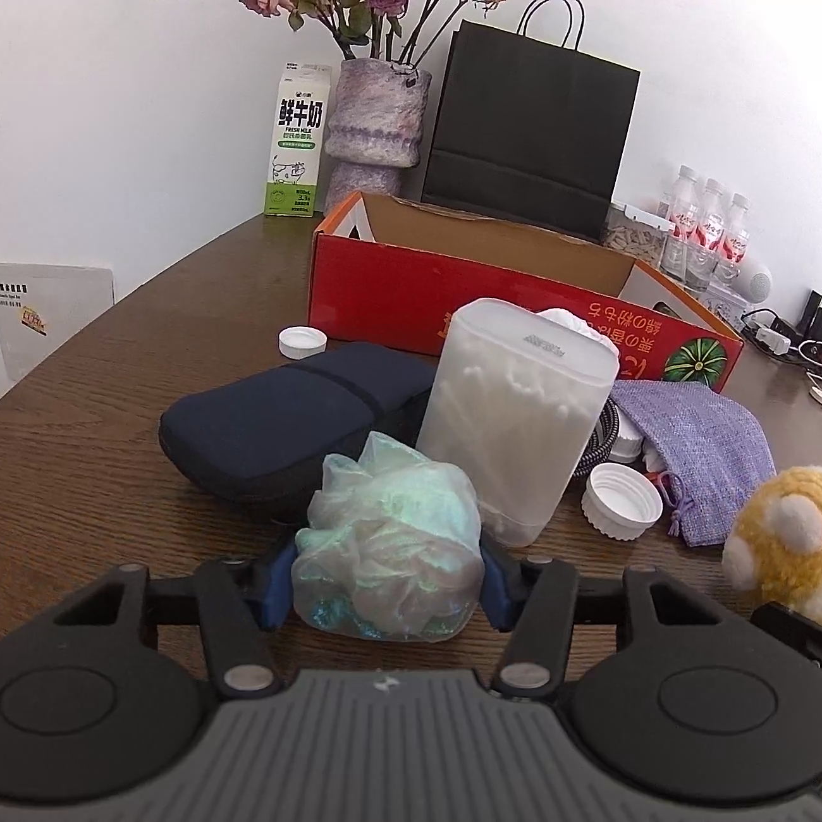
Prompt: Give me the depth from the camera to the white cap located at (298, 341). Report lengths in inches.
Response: 11.2 inches from the camera.

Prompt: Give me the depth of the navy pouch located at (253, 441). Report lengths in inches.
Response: 6.3 inches from the camera.

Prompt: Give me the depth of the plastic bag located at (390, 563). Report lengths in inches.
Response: 4.4 inches from the camera.

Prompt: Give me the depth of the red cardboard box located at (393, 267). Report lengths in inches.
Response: 10.9 inches from the camera.

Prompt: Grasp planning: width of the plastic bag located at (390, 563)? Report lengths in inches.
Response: Just about 1.8 inches.

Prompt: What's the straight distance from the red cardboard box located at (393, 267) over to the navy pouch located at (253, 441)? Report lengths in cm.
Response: About 16.3 centimeters apart.

